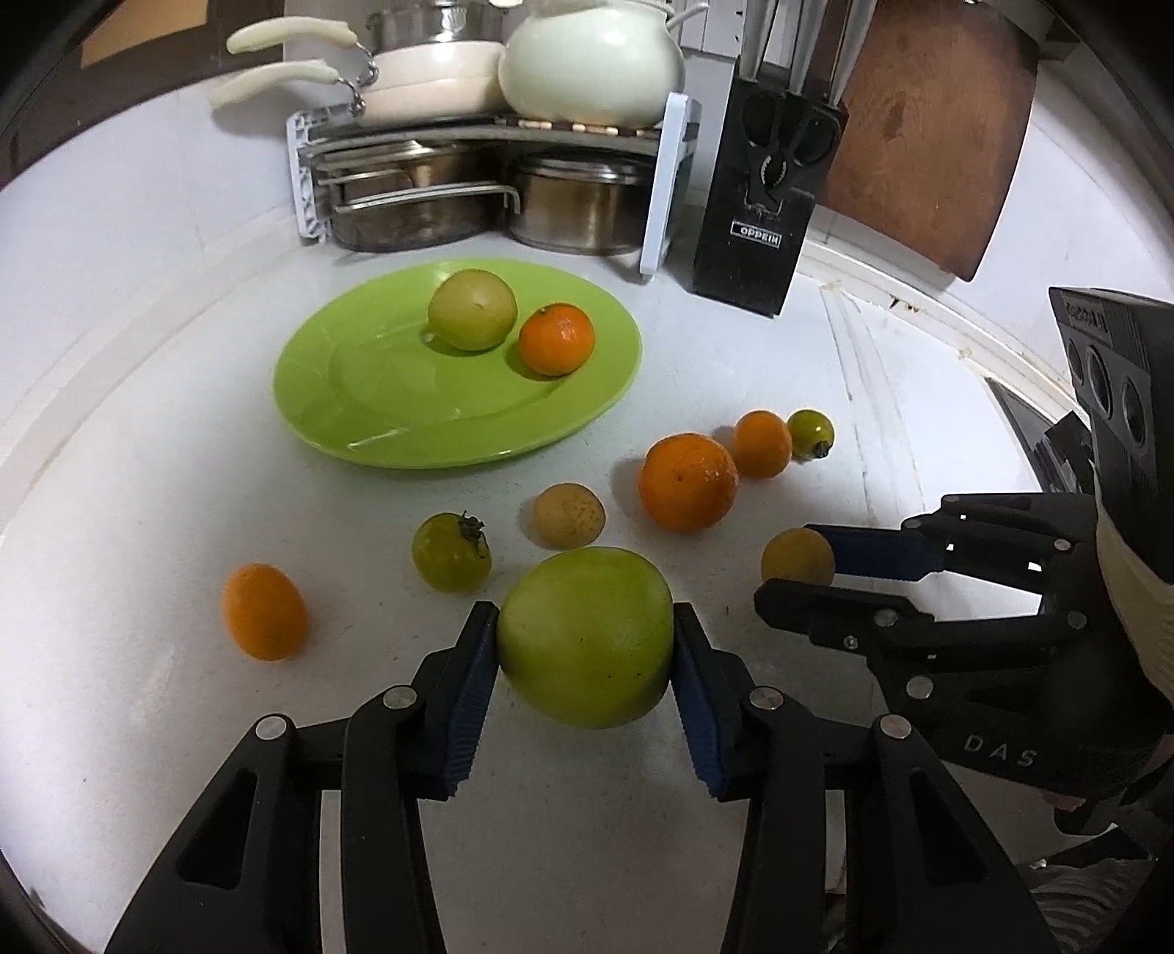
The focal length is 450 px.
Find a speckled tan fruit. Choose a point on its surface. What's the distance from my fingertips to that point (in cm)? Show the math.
Where the fingertips would meet: pixel (581, 616), depth ≈ 13.1 cm
Speckled tan fruit: pixel (568, 516), depth ≈ 16.8 cm
Ahead = object depth − fingertip depth = 16.8 − 13.1 = 3.7 cm
Right of the fingertips ≈ -0.5 cm
Down from the fingertips ≈ -2.8 cm
Total distance = √(ahead² + right² + down²) = √(3.7² + (-0.5)² + (-2.8)²) = 4.7 cm
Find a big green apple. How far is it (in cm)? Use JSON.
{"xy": [587, 635], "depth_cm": 9.7}
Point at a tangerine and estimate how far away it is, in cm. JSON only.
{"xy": [558, 337], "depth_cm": 22.0}
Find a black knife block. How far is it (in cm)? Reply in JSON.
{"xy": [767, 199], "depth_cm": 27.5}
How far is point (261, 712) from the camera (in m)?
0.12
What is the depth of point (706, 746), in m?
0.07
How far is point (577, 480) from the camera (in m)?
0.21
